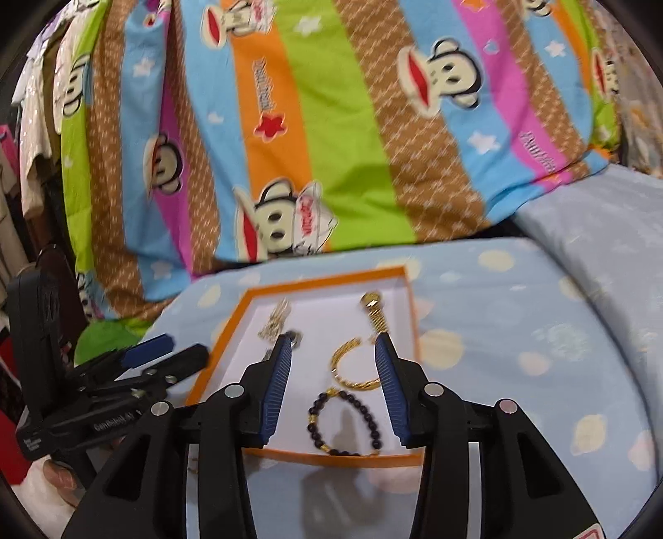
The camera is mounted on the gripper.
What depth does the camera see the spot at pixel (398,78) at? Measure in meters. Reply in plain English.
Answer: Roughly 0.402 metres.
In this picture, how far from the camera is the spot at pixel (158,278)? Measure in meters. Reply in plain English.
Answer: Its depth is about 0.567 metres.
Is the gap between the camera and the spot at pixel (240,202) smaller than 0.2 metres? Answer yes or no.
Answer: no
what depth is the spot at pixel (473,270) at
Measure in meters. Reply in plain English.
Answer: The depth is 0.289 metres.
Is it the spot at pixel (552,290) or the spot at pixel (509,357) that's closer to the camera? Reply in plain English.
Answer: The spot at pixel (509,357) is closer to the camera.
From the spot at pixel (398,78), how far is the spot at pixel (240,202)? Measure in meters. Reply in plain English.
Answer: Around 0.427 metres, point to point.
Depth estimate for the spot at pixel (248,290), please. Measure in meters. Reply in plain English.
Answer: It's about 0.332 metres away.
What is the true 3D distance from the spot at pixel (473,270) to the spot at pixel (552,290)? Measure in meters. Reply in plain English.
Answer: Approximately 0.109 metres.
